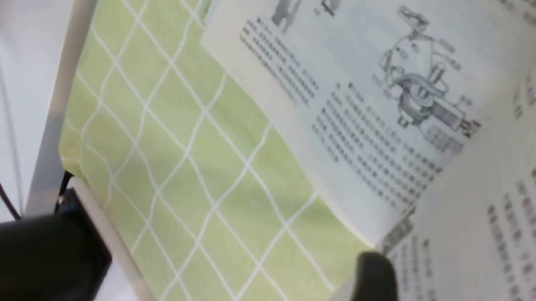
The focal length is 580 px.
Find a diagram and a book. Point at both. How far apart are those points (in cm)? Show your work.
Diagram: pixel (413, 69), depth ≈ 24.9 cm
Book: pixel (421, 43), depth ≈ 24.6 cm
Gap across the image ≈ 1.1 cm
Depth gap = 24.9 - 24.6 = 0.3 cm
Straight-line distance = sqrt(gap across the image^2 + depth gap^2) = sqrt(1.1^2 + 0.3^2) = 1.1 cm
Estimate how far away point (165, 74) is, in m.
0.409
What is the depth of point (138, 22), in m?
0.428
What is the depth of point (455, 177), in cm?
24.0
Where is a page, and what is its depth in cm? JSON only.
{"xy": [373, 21], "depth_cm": 26.5}
